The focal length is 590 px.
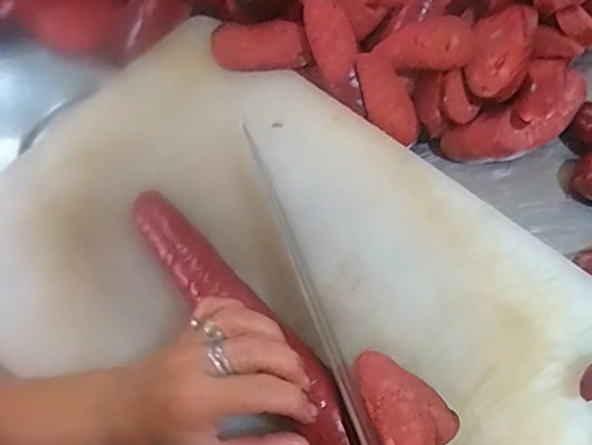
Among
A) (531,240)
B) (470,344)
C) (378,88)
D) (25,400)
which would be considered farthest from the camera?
(378,88)

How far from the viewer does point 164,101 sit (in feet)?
1.561

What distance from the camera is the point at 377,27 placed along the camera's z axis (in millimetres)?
479

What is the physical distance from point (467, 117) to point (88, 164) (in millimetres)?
282

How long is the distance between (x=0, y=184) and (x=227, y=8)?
214 mm

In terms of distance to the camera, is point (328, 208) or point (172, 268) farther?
point (328, 208)

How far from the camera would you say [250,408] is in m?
0.302

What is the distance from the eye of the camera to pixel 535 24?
45.5 cm

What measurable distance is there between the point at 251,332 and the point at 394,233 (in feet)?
0.475

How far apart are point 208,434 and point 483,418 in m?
0.173

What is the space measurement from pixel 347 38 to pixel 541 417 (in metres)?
0.314

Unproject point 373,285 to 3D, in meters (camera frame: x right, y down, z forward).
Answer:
(0.054, 0.044, 0.397)

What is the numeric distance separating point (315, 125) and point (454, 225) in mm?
131

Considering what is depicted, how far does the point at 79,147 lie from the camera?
460 millimetres

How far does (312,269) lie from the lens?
16.15 inches

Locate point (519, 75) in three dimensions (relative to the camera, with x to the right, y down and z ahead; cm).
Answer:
(17.0, -10.9, 44.3)

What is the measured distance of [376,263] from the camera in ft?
1.321

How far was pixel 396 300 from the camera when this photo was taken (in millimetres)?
392

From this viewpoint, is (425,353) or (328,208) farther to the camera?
(328,208)

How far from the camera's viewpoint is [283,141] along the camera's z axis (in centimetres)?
45.8

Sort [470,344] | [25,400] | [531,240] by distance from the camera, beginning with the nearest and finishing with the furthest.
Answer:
[25,400]
[470,344]
[531,240]

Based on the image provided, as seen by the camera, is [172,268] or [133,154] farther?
[133,154]

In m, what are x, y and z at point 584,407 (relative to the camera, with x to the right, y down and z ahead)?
(0.190, 0.121, 0.353)
